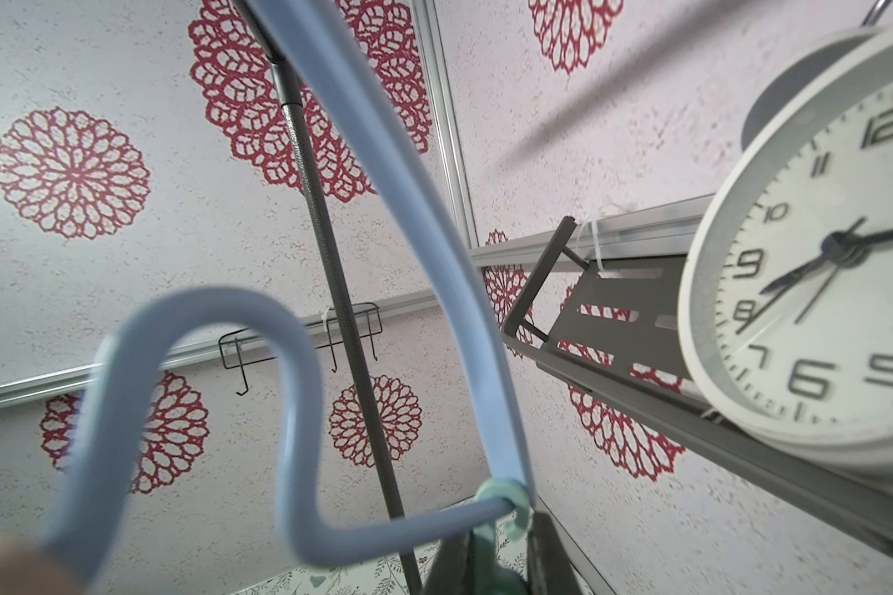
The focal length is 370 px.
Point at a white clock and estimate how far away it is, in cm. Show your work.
Location: (858, 295)
Edge pixels: (858, 47), (858, 471)
Size in the image = 471 - 47 = 424 px
Physical size ≈ 10.0 cm
Distance = focal length · physical size / size in the image = 370 · 10.0 / 424 = 8.7 cm
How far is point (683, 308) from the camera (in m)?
0.138
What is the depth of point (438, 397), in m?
0.769
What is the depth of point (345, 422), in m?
0.712
